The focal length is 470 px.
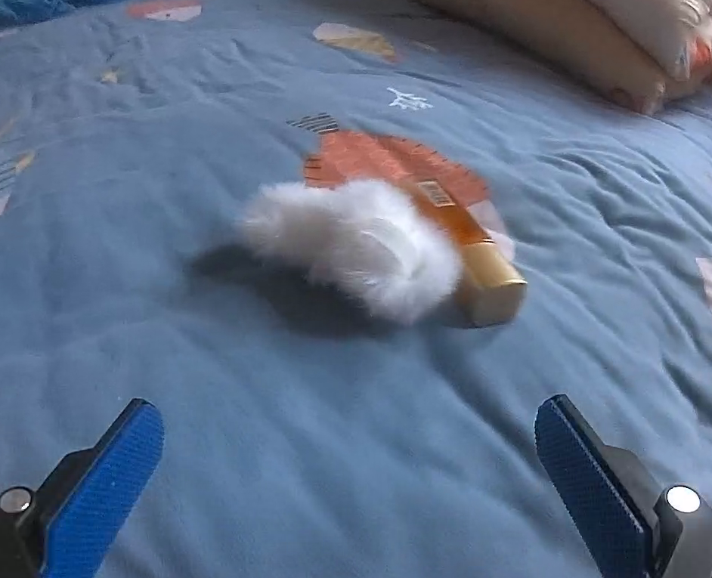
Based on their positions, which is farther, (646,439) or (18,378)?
(646,439)

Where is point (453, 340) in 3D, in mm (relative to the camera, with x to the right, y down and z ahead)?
(50, 26, 233)

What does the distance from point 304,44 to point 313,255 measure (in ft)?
1.456

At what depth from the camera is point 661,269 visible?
1.046 feet

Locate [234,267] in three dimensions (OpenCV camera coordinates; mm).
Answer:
(-68, -12, 257)

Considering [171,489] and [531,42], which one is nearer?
[171,489]

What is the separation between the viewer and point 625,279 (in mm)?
297

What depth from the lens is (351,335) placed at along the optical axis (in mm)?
231

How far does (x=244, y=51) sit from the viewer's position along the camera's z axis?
0.512 m

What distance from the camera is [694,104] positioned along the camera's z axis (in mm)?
614

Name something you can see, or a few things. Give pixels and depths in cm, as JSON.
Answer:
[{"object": "fluffy white tuft", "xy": [355, 245], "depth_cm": 22.1}, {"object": "blue bedspread", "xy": [272, 449], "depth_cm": 18.5}, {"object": "gold cap", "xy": [487, 264], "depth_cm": 23.7}]

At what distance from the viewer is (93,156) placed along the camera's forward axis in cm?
32.1

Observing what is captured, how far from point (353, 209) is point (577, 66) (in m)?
0.583

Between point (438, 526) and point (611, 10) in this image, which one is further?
point (611, 10)

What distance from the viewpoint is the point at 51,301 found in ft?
0.721

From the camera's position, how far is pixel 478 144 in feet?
1.302

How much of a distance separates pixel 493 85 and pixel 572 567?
52.8 cm

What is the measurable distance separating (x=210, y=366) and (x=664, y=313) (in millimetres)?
300
